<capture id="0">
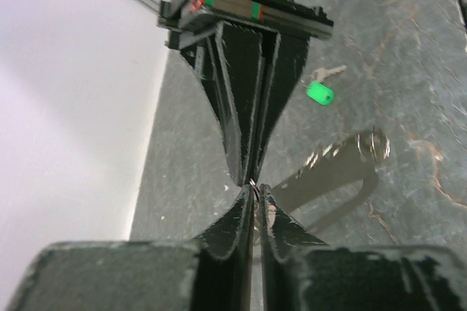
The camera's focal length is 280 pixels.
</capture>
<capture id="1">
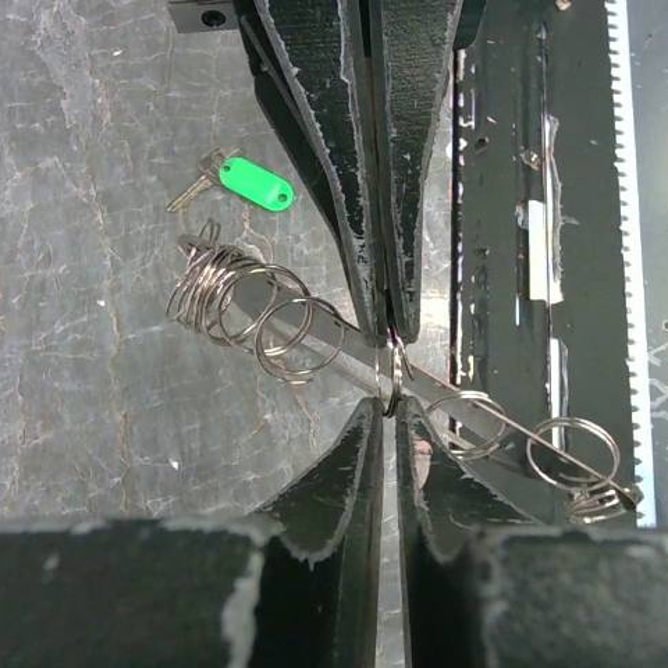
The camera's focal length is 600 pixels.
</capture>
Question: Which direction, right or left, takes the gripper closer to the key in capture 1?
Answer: Left

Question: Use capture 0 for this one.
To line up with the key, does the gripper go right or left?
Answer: Right

